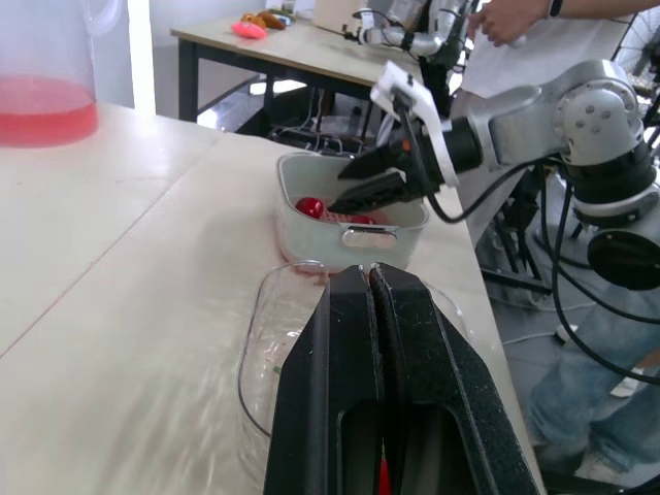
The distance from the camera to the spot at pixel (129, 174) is 51.0 centimetres.
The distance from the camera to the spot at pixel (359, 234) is 34.7 centimetres.
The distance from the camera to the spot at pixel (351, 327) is 6.7 centimetres.
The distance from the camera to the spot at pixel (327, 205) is 50.7 centimetres.
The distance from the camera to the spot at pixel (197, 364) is 30.0 centimetres.
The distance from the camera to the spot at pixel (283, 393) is 6.2 centimetres.
